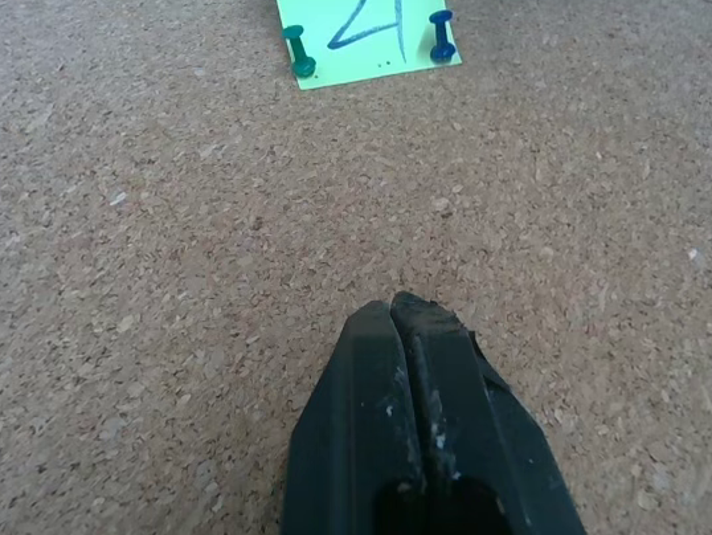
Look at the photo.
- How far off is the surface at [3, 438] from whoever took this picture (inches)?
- Roughly 3.6 in.
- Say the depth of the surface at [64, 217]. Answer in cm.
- 12.2 cm.
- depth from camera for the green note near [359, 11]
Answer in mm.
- 176 mm, roughly.
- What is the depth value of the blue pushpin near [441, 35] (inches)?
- 6.2 in.
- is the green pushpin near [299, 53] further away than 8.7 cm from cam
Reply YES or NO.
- YES
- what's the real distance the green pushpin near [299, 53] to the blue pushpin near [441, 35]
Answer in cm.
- Roughly 4.3 cm in a straight line.
